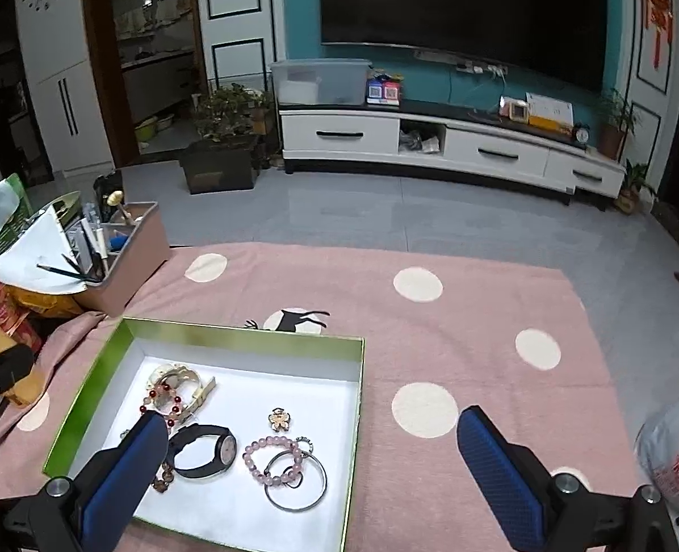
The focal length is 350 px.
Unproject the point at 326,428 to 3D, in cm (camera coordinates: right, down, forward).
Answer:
(-1.2, 15.2, 32.5)

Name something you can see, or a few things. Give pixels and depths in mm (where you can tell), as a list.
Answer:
- pink bead bracelet [272,460]
- red bead bracelet [161,397]
- cream watch [184,377]: 355 mm
- black watch [206,451]
- silver bangle [297,483]
- small gold flower brooch [279,418]: 320 mm

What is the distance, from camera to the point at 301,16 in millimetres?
1538

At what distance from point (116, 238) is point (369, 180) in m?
1.494

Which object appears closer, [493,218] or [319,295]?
[319,295]

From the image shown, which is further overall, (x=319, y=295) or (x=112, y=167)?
(x=112, y=167)

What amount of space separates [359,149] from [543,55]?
4.097 ft

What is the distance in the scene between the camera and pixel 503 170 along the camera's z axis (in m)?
1.684

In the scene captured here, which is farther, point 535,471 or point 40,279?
point 40,279

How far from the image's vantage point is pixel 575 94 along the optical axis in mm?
1547

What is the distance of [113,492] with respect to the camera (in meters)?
0.060

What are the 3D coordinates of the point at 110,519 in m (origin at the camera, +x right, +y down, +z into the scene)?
(-0.055, 0.058, 0.055)

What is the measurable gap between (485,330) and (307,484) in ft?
0.971

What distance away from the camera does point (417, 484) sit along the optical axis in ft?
0.917

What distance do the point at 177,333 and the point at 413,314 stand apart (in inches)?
11.59

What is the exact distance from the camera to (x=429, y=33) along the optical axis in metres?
1.494

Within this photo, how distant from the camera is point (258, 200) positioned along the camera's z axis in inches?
65.39

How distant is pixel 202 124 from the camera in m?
1.737
